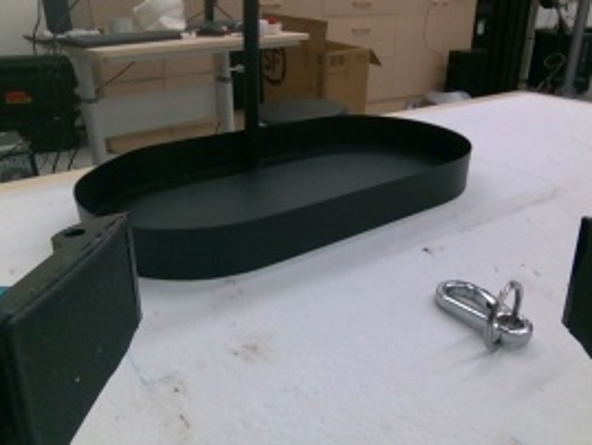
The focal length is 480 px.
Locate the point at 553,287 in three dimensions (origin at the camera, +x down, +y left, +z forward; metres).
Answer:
(0.033, -0.132, 0.241)

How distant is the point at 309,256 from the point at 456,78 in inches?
116.79

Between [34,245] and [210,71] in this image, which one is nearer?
[34,245]

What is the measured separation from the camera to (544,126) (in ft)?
1.75

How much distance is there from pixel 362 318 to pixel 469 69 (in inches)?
117.29

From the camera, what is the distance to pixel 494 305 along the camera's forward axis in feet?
0.68

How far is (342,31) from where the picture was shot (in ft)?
8.73

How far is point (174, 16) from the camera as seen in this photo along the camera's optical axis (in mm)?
1685

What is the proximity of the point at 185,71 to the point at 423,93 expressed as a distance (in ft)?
5.28

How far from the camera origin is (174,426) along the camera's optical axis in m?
0.17

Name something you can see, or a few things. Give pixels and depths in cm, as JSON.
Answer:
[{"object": "clasp", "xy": [485, 311], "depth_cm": 22.1}]

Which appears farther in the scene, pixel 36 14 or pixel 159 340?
pixel 36 14

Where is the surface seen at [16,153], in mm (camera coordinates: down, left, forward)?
(-211, 847, 1451)

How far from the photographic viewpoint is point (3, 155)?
4.691 ft

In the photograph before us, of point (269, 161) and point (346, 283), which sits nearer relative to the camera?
point (346, 283)

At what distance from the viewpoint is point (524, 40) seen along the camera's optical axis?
144.2cm

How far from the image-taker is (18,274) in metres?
0.26

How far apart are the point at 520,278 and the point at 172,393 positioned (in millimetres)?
181
